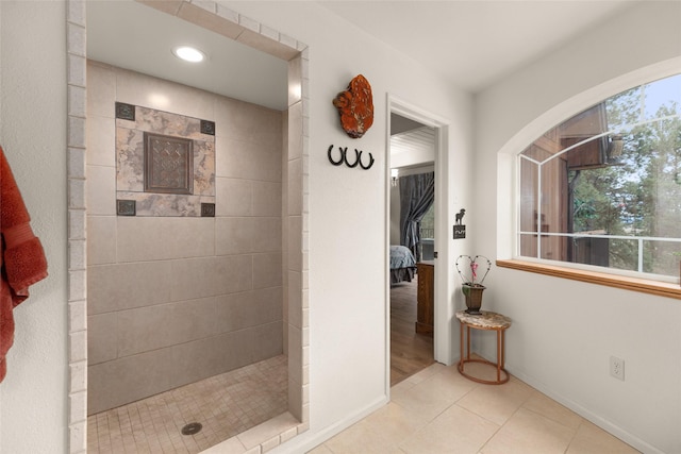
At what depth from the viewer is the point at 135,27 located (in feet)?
5.34

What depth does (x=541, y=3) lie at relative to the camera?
1643mm

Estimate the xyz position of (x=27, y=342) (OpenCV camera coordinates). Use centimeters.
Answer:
(-105, 39, 99)

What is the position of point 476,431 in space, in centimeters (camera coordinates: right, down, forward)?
(82, 124, 179)

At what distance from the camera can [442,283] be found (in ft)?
8.57

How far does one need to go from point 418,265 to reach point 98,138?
3069mm

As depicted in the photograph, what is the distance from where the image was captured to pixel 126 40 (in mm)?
1749

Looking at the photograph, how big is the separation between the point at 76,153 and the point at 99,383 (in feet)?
5.82

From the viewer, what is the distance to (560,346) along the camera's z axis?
81.9 inches

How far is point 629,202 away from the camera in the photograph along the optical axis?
1.88 meters

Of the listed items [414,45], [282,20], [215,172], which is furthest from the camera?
[215,172]

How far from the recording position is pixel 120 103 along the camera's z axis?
2.06 meters

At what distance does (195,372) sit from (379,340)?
1548mm

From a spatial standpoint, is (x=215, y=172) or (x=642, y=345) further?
(x=215, y=172)

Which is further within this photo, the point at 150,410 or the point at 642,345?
the point at 150,410

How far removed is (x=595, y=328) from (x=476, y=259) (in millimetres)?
993

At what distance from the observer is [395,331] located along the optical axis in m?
3.45

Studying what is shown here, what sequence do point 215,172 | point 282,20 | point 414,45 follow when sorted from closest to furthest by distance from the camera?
point 282,20 → point 414,45 → point 215,172

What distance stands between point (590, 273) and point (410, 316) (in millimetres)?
2360

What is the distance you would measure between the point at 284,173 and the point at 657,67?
2.65 metres

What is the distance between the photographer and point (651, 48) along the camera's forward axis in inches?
64.2

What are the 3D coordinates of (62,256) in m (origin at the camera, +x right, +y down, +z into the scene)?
(-0.98, 0.10, 1.04)

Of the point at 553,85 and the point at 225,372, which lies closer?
the point at 553,85
